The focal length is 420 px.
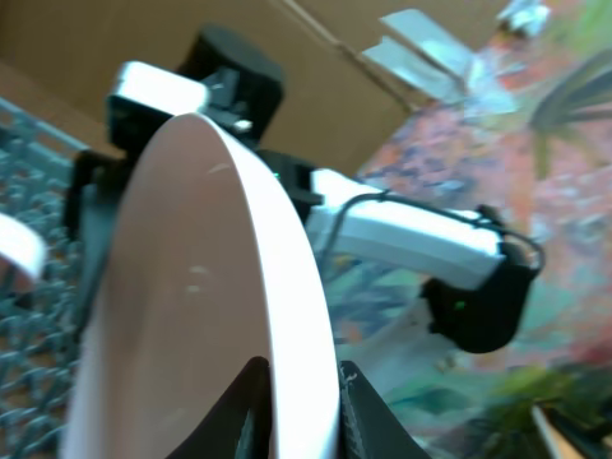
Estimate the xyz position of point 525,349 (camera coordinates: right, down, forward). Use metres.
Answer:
(0.664, 0.364, 1.248)

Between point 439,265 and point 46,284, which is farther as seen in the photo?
point 46,284

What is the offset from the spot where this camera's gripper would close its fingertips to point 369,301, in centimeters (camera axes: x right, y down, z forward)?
(18.3, 17.3, 109.7)

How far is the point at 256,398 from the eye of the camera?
7.3 cm

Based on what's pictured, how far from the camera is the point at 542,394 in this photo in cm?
135.2

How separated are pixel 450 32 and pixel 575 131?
1.182 feet

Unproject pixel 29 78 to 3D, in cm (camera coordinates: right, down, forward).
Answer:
(-57.6, -31.5, 85.2)

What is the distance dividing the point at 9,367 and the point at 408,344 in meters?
0.464

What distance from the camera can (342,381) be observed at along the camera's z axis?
0.079 meters

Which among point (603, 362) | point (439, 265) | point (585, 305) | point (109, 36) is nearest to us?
point (439, 265)

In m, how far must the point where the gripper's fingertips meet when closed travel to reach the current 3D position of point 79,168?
0.197

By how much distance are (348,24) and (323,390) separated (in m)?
0.848

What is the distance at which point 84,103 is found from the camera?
2.857 ft

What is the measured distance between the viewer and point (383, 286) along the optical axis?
116.0 centimetres

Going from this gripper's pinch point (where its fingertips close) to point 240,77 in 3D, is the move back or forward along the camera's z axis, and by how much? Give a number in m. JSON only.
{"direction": "forward", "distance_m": 0.170}

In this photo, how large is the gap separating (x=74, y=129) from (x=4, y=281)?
428 mm

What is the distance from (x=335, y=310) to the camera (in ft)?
3.986

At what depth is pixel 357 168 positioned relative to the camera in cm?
95.1

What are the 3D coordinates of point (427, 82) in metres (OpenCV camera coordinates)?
(0.249, -0.302, 0.849)

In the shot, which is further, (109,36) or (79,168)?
(109,36)

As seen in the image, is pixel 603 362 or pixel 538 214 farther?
pixel 603 362

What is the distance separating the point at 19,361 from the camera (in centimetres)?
48.7

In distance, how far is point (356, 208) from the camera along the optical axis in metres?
0.347

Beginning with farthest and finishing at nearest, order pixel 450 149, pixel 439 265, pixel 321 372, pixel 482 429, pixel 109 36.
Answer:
pixel 482 429
pixel 450 149
pixel 109 36
pixel 439 265
pixel 321 372

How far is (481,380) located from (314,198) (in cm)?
125.4

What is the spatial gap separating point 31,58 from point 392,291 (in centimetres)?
101.4

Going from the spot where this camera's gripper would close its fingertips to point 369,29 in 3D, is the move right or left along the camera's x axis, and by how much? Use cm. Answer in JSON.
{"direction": "right", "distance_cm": 12.5}
